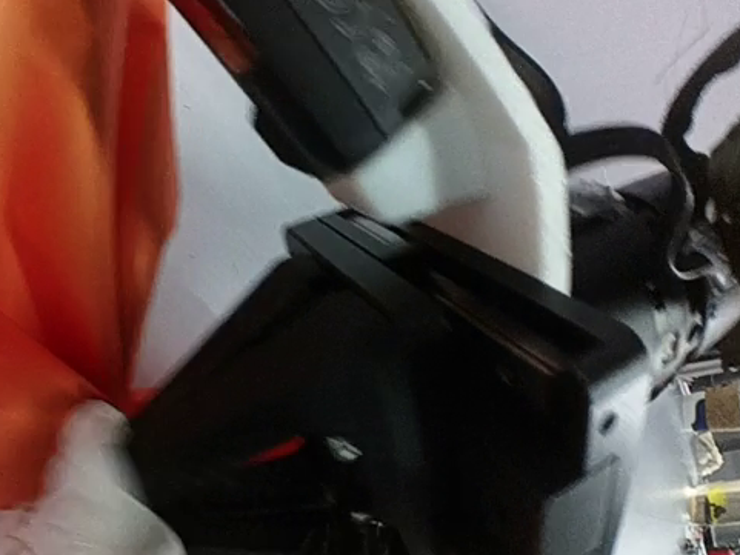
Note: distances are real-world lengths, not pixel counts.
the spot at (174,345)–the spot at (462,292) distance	5.6 inches
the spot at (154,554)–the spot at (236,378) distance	1.5 inches
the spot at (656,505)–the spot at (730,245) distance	23.5 inches
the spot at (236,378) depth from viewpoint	3.6 inches
